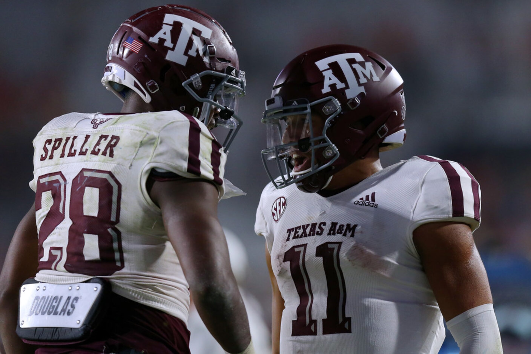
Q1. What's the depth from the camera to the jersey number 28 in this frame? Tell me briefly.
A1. Estimated at 181 cm.

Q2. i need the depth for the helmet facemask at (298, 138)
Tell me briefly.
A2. Maybe 221 cm.

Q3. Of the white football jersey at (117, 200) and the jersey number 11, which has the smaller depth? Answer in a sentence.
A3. The closer one is the white football jersey.

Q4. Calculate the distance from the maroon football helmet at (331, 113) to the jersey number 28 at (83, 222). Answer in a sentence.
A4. The distance is about 69 cm.

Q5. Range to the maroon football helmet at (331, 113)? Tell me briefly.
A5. 219 cm or so.

